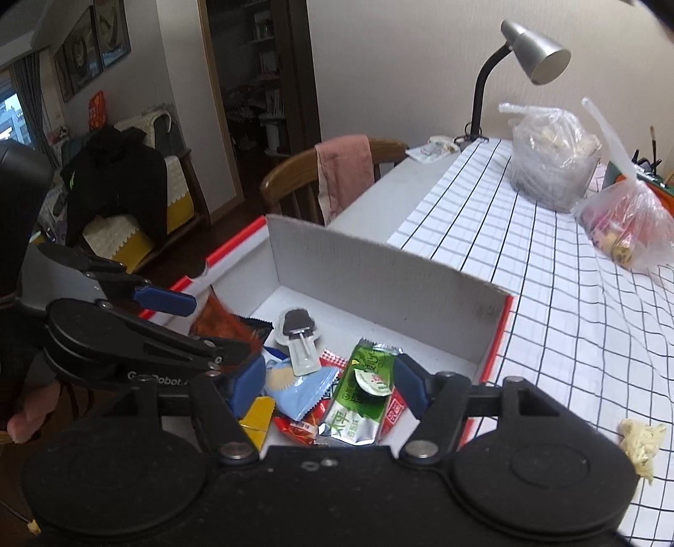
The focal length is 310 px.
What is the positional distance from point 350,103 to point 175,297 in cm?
107.3

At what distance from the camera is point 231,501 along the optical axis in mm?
42

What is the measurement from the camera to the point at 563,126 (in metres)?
0.453

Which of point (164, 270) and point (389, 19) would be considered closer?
point (389, 19)

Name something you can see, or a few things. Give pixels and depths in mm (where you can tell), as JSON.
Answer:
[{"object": "green packet", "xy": [362, 391], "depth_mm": 246}, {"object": "yellow crumpled wrapper", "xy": [640, 442]}, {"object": "chocolate bear lollipop pack", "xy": [298, 336], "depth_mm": 320}, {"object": "desk lamp", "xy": [530, 63], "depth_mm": 442}, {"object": "light blue packet", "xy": [295, 387], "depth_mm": 267}]

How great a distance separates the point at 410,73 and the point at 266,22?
2297mm

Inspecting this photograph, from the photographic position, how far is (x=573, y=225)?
47.2cm

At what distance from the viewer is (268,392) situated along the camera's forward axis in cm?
27.1

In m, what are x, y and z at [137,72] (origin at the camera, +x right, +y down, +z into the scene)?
(-1.284, -1.422, 1.414)

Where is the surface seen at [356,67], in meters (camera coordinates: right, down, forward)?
(0.088, -0.775, 0.910)

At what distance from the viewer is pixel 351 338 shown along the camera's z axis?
348 millimetres

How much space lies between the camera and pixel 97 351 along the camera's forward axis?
9.1cm

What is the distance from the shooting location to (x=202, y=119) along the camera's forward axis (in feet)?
5.491

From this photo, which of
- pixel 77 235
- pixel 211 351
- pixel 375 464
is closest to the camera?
pixel 375 464

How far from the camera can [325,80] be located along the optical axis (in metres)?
1.005

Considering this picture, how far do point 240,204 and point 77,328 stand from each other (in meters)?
2.282

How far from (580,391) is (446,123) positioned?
0.911 meters

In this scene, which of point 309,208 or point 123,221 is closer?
point 309,208
